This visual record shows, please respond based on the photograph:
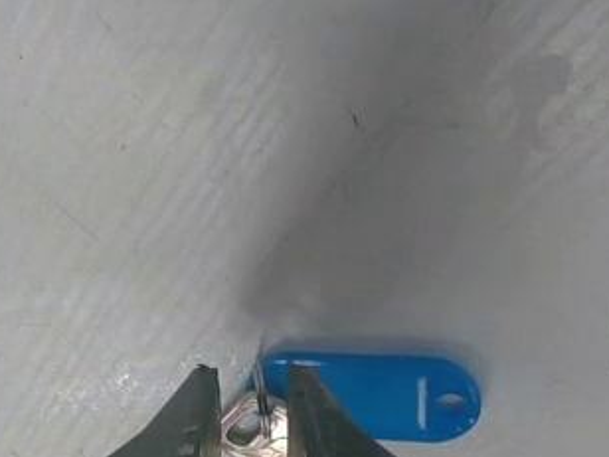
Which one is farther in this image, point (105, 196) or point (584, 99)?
point (105, 196)

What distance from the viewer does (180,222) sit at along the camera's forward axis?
0.151m

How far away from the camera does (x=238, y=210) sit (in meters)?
0.148

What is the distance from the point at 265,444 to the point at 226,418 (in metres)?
0.011

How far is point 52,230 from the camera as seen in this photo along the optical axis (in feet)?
0.512

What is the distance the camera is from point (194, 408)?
4.55 inches

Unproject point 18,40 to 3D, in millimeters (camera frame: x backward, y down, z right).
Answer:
(-140, -34, -52)

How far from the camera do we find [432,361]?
0.155m

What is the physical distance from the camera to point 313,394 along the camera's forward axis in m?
0.124

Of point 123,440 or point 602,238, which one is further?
point 123,440

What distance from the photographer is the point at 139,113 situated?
5.61 inches

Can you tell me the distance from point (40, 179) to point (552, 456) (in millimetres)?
120

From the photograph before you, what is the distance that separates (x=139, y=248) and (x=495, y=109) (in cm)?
7.3

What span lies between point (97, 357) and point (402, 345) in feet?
0.221

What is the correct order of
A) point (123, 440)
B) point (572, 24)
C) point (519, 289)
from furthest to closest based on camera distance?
1. point (123, 440)
2. point (519, 289)
3. point (572, 24)

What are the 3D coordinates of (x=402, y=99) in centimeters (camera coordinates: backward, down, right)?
(-13.5, -2.2, 1.6)

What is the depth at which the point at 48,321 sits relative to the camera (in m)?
0.166

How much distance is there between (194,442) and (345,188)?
60mm

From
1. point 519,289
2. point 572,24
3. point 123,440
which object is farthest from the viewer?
point 123,440

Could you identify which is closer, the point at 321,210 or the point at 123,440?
the point at 321,210

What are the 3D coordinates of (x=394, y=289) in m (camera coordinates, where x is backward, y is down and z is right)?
(-0.151, 0.012, 0.017)

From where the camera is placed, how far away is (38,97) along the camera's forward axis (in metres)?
0.144

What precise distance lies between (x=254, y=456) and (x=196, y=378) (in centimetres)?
4.6
